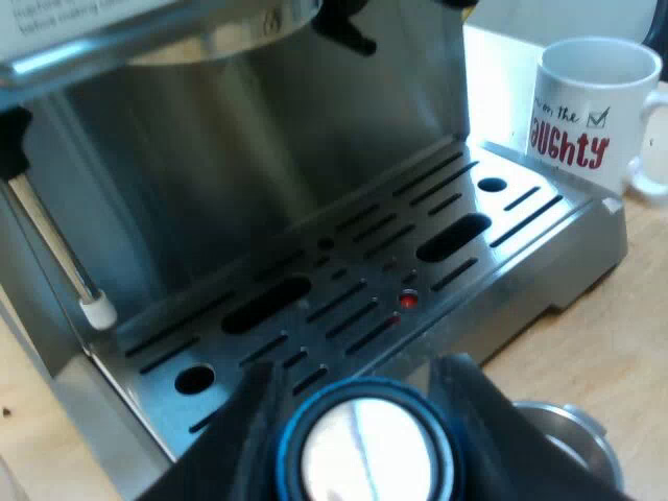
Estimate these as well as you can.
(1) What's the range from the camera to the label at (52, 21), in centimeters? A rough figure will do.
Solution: 14
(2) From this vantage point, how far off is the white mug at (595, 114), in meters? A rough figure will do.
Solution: 0.42
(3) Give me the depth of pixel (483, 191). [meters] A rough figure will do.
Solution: 0.40
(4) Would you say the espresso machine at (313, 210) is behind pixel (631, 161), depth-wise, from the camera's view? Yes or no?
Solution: No.
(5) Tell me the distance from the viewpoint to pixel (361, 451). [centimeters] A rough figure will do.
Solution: 8
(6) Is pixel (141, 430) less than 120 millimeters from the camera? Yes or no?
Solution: No.
